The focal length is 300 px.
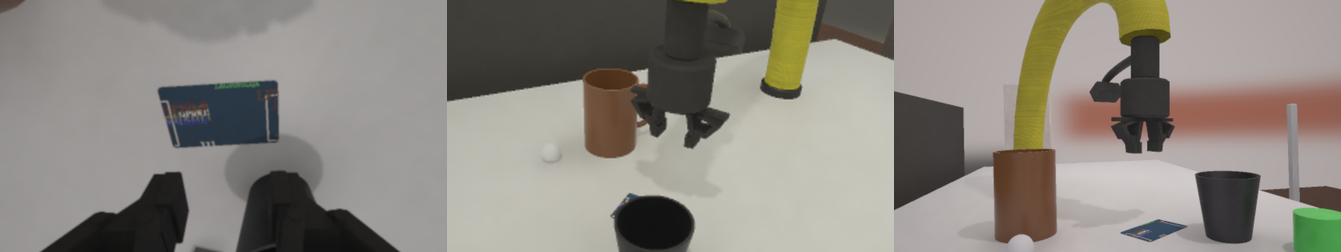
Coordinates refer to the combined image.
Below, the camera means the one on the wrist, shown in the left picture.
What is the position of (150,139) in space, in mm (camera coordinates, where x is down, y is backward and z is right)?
(11, -248, -58)

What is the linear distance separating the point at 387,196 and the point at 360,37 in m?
0.16

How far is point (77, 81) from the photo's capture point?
0.23 m

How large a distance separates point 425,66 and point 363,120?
5.5 cm

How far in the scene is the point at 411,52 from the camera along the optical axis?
0.19 meters

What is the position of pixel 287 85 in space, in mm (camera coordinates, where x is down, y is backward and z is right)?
(-29, -212, 46)

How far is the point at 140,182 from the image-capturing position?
0.28 m

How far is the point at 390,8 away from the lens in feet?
0.58

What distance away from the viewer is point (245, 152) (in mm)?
248

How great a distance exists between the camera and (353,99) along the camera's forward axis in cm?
21.3

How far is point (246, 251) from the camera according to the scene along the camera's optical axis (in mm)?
195

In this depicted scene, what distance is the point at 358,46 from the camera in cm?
19.2

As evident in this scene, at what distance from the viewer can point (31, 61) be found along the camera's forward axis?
219mm

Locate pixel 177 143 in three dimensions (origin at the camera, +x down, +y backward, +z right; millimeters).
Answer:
(14, -247, -36)
